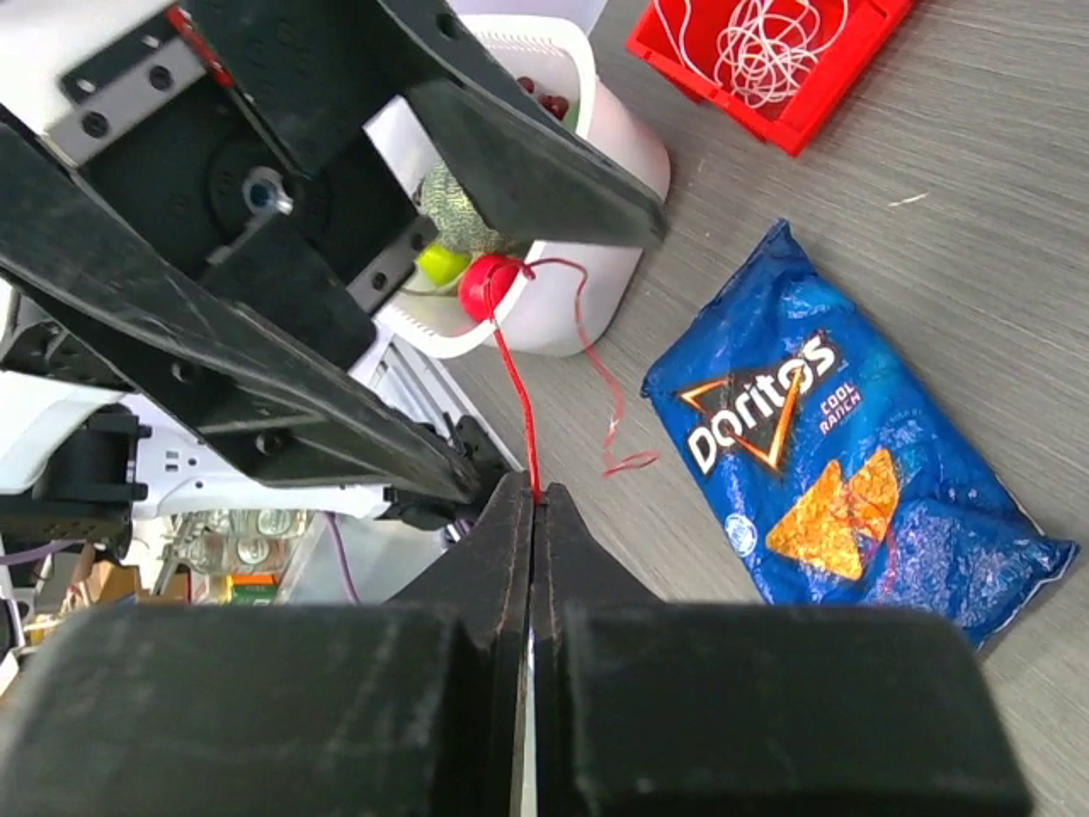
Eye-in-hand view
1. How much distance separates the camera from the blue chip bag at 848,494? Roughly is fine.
Roughly 43 centimeters.
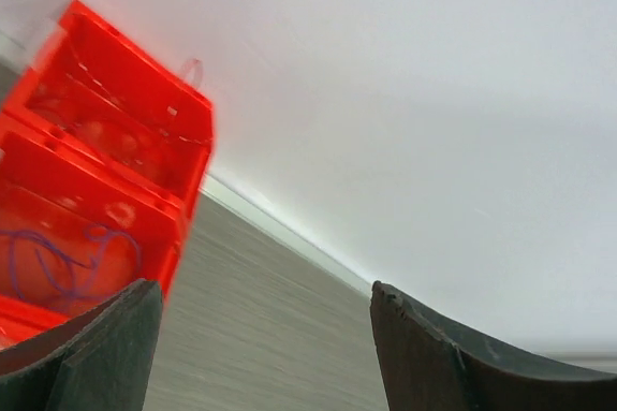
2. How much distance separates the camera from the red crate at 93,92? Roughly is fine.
Roughly 40 centimeters.
